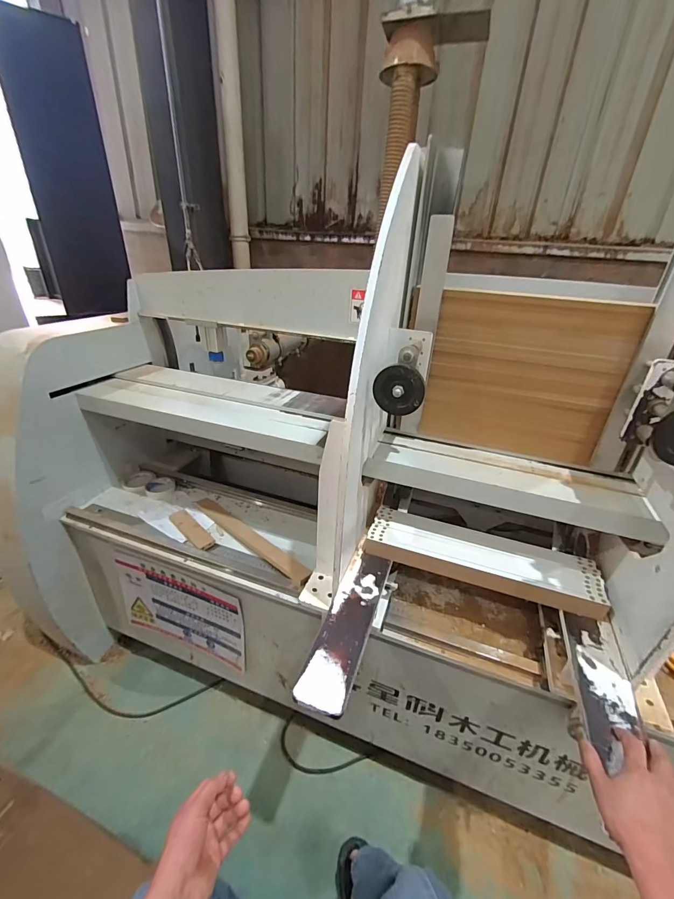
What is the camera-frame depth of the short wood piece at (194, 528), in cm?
94.6
